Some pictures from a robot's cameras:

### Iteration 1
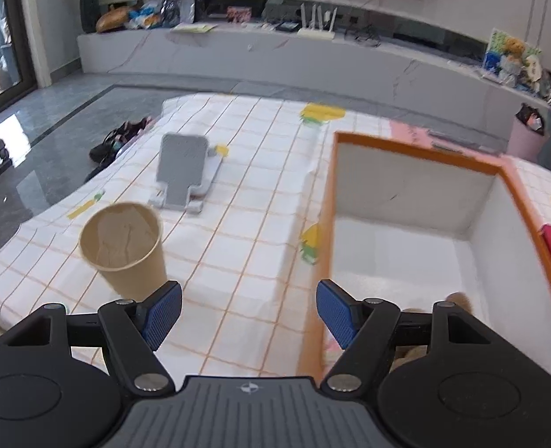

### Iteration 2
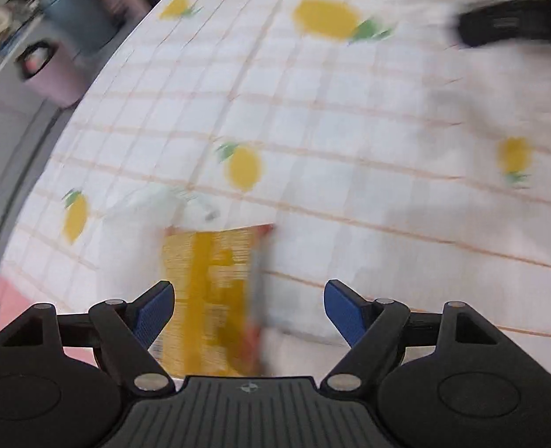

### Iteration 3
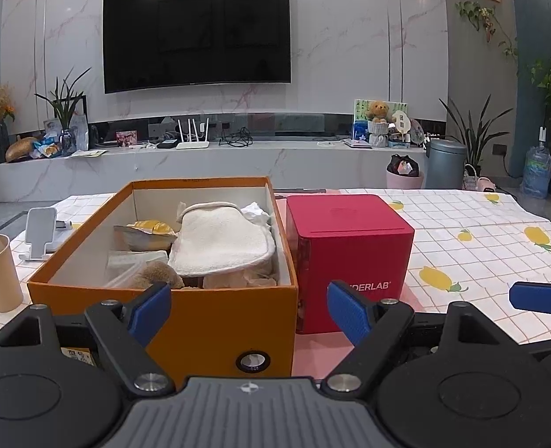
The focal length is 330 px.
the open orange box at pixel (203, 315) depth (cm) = 22.5
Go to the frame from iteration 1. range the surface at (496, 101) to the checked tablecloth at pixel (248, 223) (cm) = 174.9
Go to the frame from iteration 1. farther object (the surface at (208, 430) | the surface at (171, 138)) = surface at (171, 138)
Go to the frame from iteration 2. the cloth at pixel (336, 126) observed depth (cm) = 20.9
